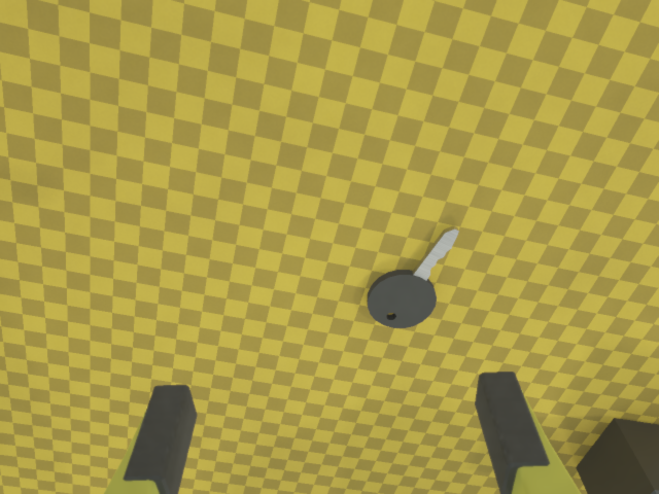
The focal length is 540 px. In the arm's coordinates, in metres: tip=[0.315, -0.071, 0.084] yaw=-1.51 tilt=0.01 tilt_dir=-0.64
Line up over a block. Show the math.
Block: pixel (623, 460)
Going straight down, the gripper lands at: (329, 214)
Error right in the image ≈ 0.128 m
Error up in the image ≈ -0.125 m
Image right, in the arm's axes = (cos(yaw), sin(yaw)) = (cos(-1.51), sin(-1.51)) = (0.061, -0.998)
Image up, in the arm's axes = (-sin(yaw), cos(yaw)) = (0.998, 0.061)
Move = error right × image right + error up × image up = 0.128 × (0.061, -0.998) + (-0.125) × (0.998, 0.061) = (-0.117, -0.135) m
Target = tip + move = (0.315, -0.071) + (-0.117, -0.135) = (0.198, -0.206) m
Distance to move = √((-0.117)² + (-0.135)²) = 0.179 m
Already lined up (within 0.02 m)? 0.179 ≥ 0.02, so no
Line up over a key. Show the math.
Key: pixel (409, 288)
Going straight down, the gripper lands at: (329, 214)
Error right in the image ≈ 0.030 m
Error up in the image ≈ -0.033 m
Image right, in the arm's axes = (cos(yaw), sin(yaw)) = (cos(-1.51), sin(-1.51)) = (0.061, -0.998)
Image up, in the arm's axes = (-sin(yaw), cos(yaw)) = (0.998, 0.061)
Move = error right × image right + error up × image up = 0.030 × (0.061, -0.998) + (-0.033) × (0.998, 0.061) = (-0.031, -0.032) m
Target = tip + move = (0.315, -0.071) + (-0.031, -0.032) = (0.284, -0.103) m
Distance to move = √((-0.031)² + (-0.032)²) = 0.045 m
Already lined up (within 0.02 m)? 0.045 ≥ 0.02, so no
